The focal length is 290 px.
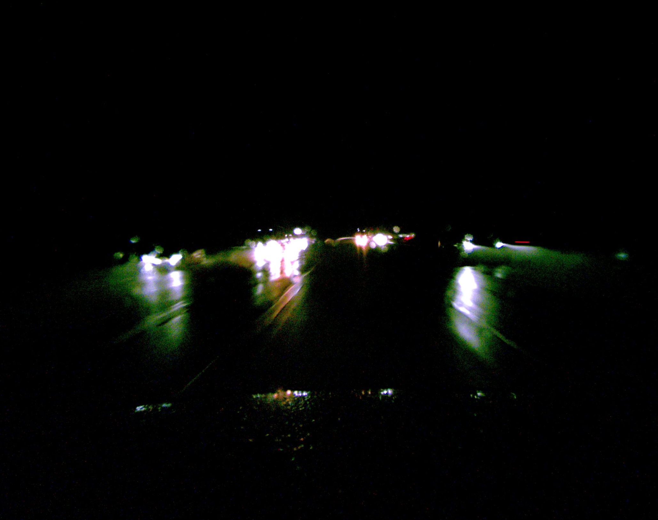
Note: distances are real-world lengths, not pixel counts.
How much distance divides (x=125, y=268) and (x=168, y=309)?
17.3m

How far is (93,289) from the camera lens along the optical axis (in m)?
12.1

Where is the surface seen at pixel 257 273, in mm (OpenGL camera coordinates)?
(-3361, -628, -14142)

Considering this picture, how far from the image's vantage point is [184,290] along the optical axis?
10229 millimetres

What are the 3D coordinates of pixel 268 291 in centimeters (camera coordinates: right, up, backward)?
(-190, -100, -944)

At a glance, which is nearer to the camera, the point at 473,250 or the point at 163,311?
the point at 163,311

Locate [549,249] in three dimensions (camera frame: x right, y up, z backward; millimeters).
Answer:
(12401, 575, -15792)

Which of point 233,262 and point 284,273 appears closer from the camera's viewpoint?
point 284,273

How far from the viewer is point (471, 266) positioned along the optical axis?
14669mm

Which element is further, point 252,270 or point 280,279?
point 252,270

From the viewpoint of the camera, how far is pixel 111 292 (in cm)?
1083

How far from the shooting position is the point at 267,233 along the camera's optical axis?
4829 cm

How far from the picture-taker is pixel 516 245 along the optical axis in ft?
63.8

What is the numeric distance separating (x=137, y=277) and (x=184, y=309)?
10447mm

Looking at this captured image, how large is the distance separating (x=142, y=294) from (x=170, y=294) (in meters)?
1.28

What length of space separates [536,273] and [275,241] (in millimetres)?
39358

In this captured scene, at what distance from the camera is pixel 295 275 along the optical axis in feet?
43.3

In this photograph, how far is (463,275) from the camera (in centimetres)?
1169

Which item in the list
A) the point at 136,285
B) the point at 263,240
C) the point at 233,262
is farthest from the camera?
the point at 263,240

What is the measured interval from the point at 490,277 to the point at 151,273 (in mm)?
17522

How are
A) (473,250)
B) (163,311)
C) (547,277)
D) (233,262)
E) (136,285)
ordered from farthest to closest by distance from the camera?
(233,262) → (473,250) → (136,285) → (547,277) → (163,311)

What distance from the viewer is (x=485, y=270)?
41.9 ft

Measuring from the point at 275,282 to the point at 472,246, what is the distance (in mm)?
13017
